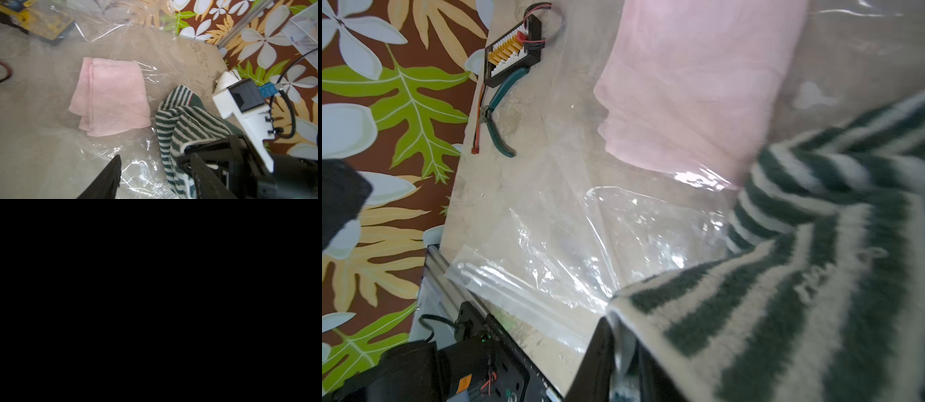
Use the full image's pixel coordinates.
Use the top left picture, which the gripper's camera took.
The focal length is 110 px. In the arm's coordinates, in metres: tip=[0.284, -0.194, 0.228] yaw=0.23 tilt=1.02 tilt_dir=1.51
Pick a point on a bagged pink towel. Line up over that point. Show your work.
Bagged pink towel: at (111, 96)
Where the gripper would land: (120, 161)
Gap right in the image ≈ -0.047 m
Gap up in the image ≈ 0.145 m
Image right, in the arm's axes = (cos(yaw), sin(yaw)) = (cos(0.23), sin(0.23)) = (0.974, 0.228)
Image up, in the arm's axes = (-sin(yaw), cos(yaw)) = (-0.228, 0.974)
Move = gap right × image right + gap up × image up = -0.047 × (0.974, 0.228) + 0.145 × (-0.228, 0.974) = (-0.079, 0.131) m
Goal = tip + move = (0.284, -0.194) + (-0.079, 0.131) = (0.205, -0.063) m
Length of the move = √((-0.079)² + 0.131²) = 0.153 m
Already lined up (within 0.02 m)? 0.153 ≥ 0.02, so no
